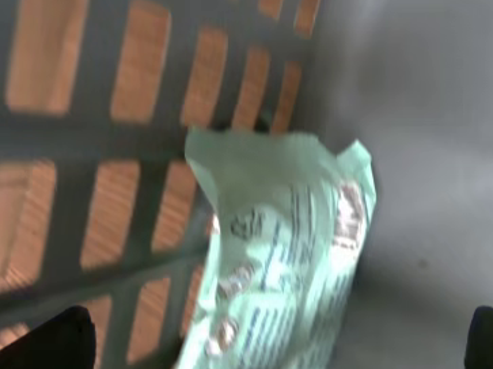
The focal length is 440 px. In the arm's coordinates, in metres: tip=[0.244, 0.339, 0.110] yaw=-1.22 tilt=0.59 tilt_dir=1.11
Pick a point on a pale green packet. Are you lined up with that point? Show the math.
Pale green packet: at (291, 194)
Going straight down, the gripper lands at: (352, 263)
Gap right in the picture ≈ -0.013 m
Gap up in the picture ≈ 0.026 m
Picture right, in the arm's axes = (cos(yaw), sin(yaw)) = (cos(-1.22), sin(-1.22)) = (0.344, -0.939)
Picture up, in the arm's axes = (-sin(yaw), cos(yaw)) = (0.939, 0.344)
Move = gap right × picture right + gap up × picture up = -0.013 × (0.344, -0.939) + 0.026 × (0.939, 0.344) = (0.020, 0.021) m
Target = tip + move = (0.244, 0.339) + (0.020, 0.021) = (0.264, 0.360) m
Length of the move = √(0.020² + 0.021²) = 0.029 m
Lined up (within 0.02 m)? 0.029 ≥ 0.02, so no
